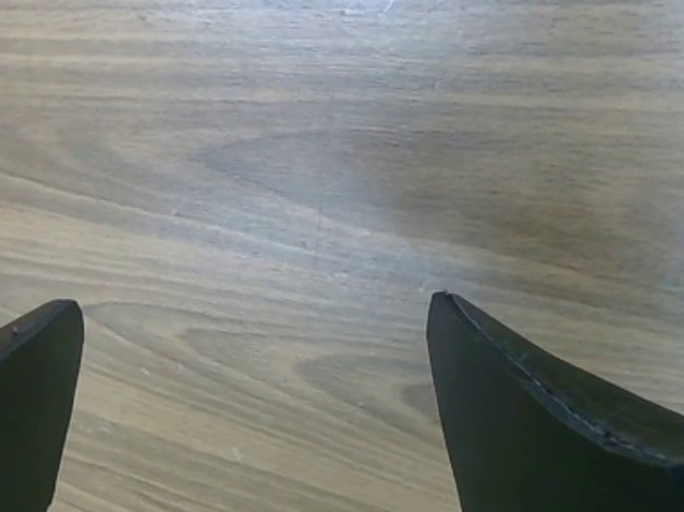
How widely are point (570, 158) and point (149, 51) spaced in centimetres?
13.3

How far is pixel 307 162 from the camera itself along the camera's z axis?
21.5 centimetres

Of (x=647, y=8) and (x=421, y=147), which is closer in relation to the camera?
(x=647, y=8)

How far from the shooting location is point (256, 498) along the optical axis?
25.9 cm

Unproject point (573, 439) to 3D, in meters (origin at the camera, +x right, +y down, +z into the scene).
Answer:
(0.025, 0.020, 0.081)

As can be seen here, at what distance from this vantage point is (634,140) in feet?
0.595

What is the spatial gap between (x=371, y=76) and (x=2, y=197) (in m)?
0.157

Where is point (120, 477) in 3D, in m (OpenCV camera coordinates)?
(-0.089, 0.089, 0.282)

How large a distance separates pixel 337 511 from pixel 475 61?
155mm

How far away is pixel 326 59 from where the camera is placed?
0.204m

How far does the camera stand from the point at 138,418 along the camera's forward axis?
270 mm

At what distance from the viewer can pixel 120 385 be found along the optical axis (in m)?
0.269

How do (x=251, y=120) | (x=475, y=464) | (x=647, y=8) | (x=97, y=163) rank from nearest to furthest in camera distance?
(x=475, y=464)
(x=647, y=8)
(x=251, y=120)
(x=97, y=163)

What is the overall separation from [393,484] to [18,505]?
0.147 metres

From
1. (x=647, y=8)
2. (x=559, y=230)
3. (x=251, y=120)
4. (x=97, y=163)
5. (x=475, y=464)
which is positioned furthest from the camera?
(x=97, y=163)

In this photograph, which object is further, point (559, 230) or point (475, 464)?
point (559, 230)

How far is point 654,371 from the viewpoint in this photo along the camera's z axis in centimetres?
19.6

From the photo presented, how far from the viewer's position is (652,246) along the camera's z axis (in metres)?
0.187

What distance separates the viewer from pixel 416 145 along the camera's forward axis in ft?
0.661

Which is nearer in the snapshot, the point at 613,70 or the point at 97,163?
the point at 613,70

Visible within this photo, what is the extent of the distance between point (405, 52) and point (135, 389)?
161 mm

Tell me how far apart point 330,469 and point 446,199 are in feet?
0.338

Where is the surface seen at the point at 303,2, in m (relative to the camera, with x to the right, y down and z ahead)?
(-0.011, -0.073, 0.201)
